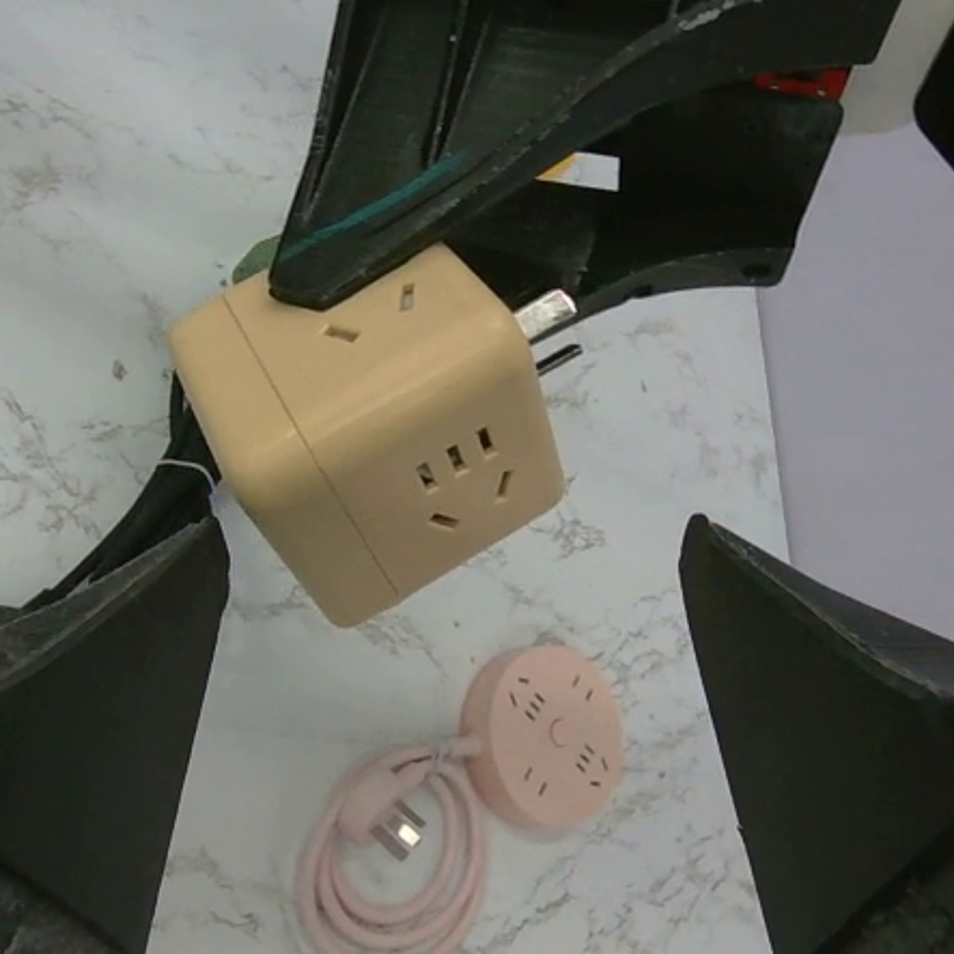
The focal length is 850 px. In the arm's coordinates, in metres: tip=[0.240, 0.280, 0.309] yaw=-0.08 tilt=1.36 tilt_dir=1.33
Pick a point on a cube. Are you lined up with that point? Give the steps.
Cube: at (371, 438)
Where the gripper would land if lowered vertically: (391, 582)
Offset right in the image ≈ -0.020 m
Offset up in the image ≈ 0.015 m
Image right, in the arm's axes = (cos(yaw), sin(yaw)) = (cos(-0.08), sin(-0.08)) = (0.997, -0.080)
Image up, in the arm's axes = (-sin(yaw), cos(yaw)) = (0.080, 0.997)
Move = offset right × image right + offset up × image up = -0.020 × (0.997, -0.080) + 0.015 × (0.080, 0.997) = (-0.019, 0.017) m
Target = tip + move = (0.240, 0.280) + (-0.019, 0.017) = (0.221, 0.297) m
Distance to move = √((-0.019)² + 0.017²) = 0.025 m
Lined up (within 0.02 m)? 0.025 ≥ 0.02, so no
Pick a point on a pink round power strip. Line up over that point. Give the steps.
Pink round power strip: at (543, 735)
Where the gripper would land if lowered vertically: (391, 582)
Offset right in the image ≈ 0.254 m
Offset up in the image ≈ 0.008 m, ignoring height (the point only appears below the landing spot because of the viewpoint)
Image right, in the arm's axes = (cos(yaw), sin(yaw)) = (cos(-0.08), sin(-0.08)) = (0.997, -0.080)
Image up, in the arm's axes = (-sin(yaw), cos(yaw)) = (0.080, 0.997)
Move = offset right × image right + offset up × image up = 0.254 × (0.997, -0.080) + 0.008 × (0.080, 0.997) = (0.254, -0.012) m
Target = tip + move = (0.240, 0.280) + (0.254, -0.012) = (0.494, 0.268) m
Distance to move = √(0.254² + (-0.012)²) = 0.254 m
Lined up to begin with (within 0.02 m)? 0.254 ≥ 0.02, so no
